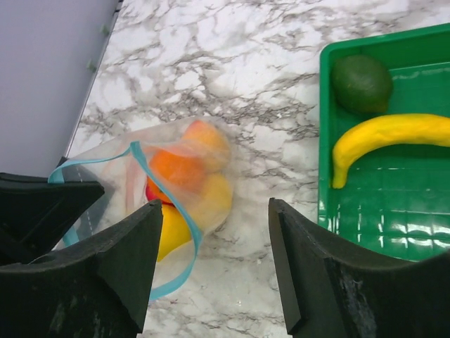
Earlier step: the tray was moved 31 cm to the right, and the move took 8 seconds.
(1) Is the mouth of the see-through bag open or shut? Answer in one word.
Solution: Open
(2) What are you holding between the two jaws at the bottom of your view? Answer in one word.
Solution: Nothing
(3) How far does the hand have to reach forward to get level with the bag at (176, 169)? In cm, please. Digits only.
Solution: 13.3
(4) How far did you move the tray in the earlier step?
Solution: The tray was moved 31 cm to the right.
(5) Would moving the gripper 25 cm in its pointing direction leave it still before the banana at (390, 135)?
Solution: No.
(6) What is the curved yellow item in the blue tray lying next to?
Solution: The tray is green, not blue, and the yellow item lies next to a dark green rounded item.
